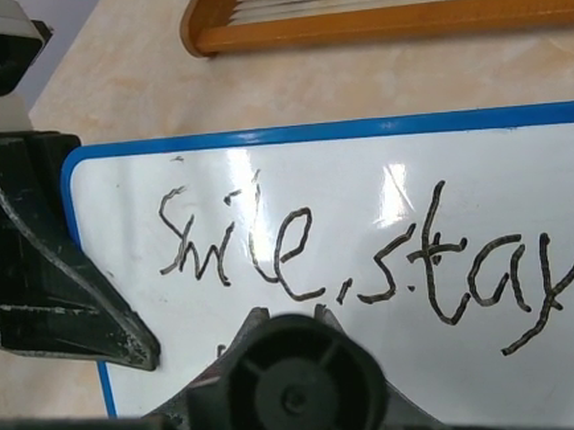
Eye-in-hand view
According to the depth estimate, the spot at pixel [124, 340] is 23 centimeters from the camera.
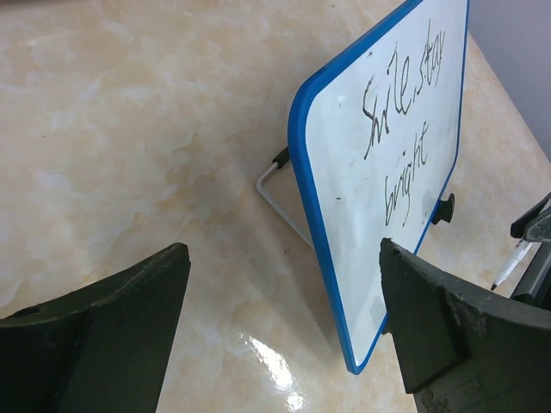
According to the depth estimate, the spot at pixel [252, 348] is 23 centimeters from the camera.
